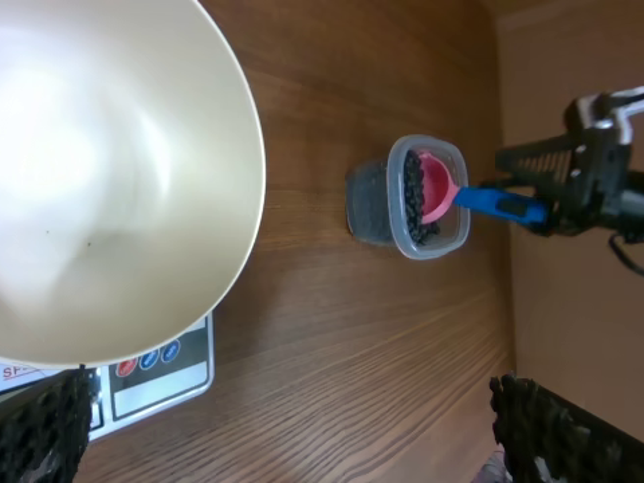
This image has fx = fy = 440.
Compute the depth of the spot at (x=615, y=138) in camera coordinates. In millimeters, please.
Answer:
Approx. 362 millimeters.
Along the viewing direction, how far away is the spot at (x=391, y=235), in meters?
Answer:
Approx. 0.414 meters.
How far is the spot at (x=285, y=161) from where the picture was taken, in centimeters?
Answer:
Approx. 38.2 centimeters.
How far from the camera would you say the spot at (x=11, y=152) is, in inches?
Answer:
Approx. 7.7 inches.
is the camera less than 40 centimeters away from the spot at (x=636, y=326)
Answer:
No.
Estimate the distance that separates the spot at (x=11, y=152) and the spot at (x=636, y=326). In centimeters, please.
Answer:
Approx. 87.1 centimeters.
